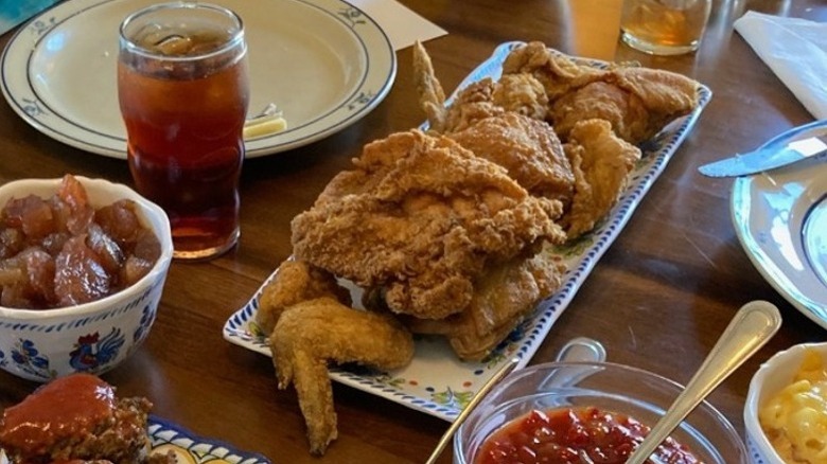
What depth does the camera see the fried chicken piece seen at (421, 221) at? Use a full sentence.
Relative to the camera, the fried chicken piece seen at (421, 221) sits at a depth of 36.7 in.

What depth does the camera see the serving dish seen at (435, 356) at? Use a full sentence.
Relative to the camera, the serving dish seen at (435, 356) sits at a depth of 36.4 in.

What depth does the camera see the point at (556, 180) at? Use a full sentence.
Relative to the camera, the point at (556, 180) sits at a depth of 39.1 in.

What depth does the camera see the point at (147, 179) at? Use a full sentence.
Relative to the camera, the point at (147, 179) sits at a depth of 39.2 in.

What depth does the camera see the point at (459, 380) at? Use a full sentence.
Relative to the camera, the point at (459, 380) sits at a depth of 35.7 in.

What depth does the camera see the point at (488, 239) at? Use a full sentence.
Relative to the camera, the point at (488, 239) sits at a depth of 35.6 in.

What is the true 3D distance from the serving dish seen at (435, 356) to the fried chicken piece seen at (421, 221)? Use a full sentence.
A string stretched from the serving dish seen at (435, 356) to the fried chicken piece seen at (421, 221) would measure 3.1 in.

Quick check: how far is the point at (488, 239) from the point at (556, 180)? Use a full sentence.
Measured in 3D, the distance from the point at (488, 239) to the point at (556, 180) is 4.2 in.

